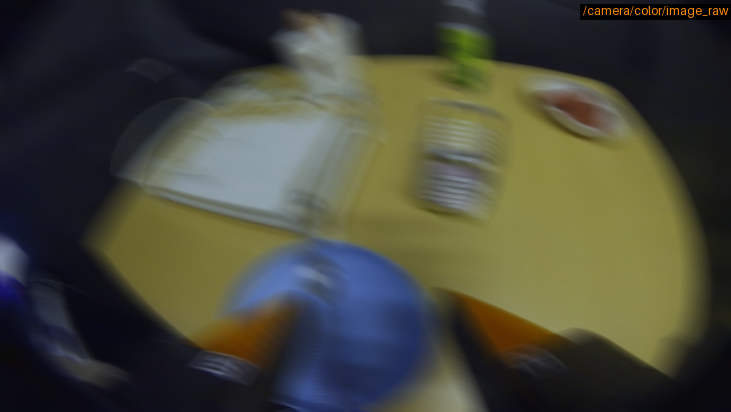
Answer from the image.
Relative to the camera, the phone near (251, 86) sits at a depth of 623 millimeters.
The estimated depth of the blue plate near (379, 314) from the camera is 220 millimeters.
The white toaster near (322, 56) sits 402 millimeters from the camera.
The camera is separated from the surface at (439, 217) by 282 millimeters.
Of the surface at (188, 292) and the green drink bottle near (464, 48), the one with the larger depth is the green drink bottle near (464, 48).
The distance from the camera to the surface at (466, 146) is 297 millimeters.
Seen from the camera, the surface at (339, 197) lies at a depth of 331 millimeters.
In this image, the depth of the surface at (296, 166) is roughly 212 millimeters.
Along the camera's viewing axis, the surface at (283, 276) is 251 millimeters out.
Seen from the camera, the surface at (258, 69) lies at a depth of 775 millimeters.
